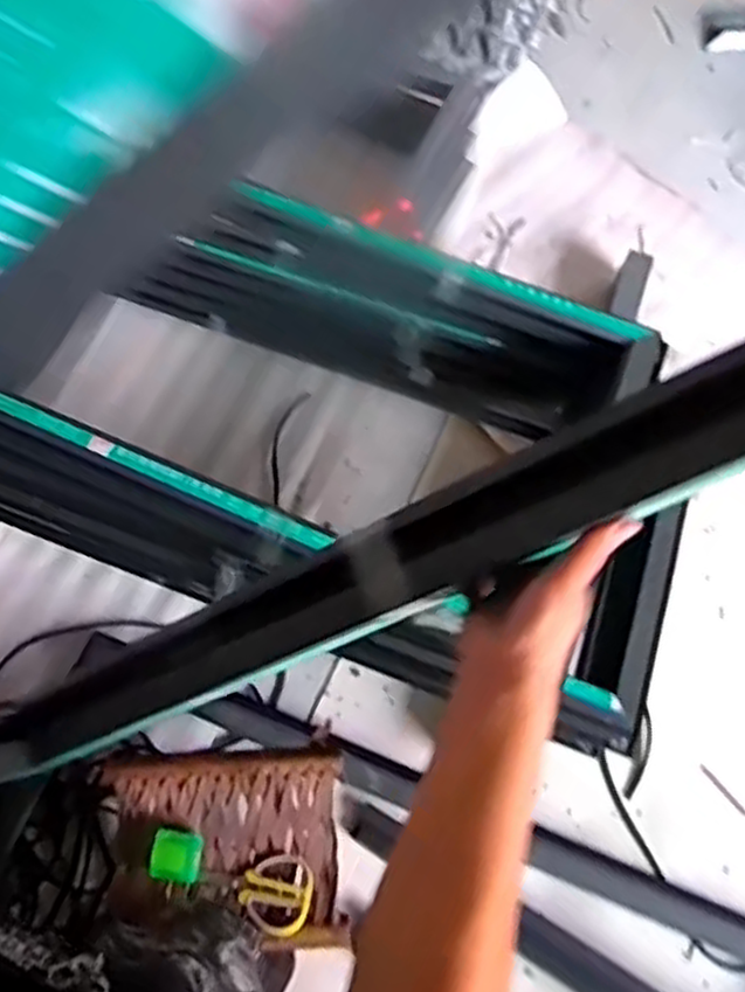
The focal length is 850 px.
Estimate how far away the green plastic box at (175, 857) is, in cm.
109.7
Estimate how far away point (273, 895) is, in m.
1.077
